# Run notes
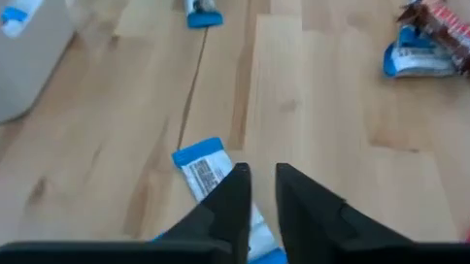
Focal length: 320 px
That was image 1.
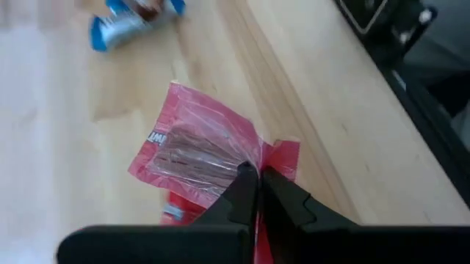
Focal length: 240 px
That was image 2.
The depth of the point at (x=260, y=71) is 7.6 inches.
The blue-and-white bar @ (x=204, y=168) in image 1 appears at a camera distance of 7.9 inches.
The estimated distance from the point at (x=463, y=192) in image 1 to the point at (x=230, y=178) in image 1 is 7.3 inches.
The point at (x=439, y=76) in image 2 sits 18.6 inches from the camera.
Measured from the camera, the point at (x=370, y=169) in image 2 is 6.3 inches away.
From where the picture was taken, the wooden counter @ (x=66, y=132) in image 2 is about 7.9 inches away.
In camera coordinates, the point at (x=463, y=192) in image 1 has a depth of 7.9 inches.
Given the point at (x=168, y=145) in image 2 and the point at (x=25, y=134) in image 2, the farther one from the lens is the point at (x=25, y=134) in image 2.
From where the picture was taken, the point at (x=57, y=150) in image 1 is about 8.5 inches away.
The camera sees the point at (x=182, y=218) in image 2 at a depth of 6.2 inches.
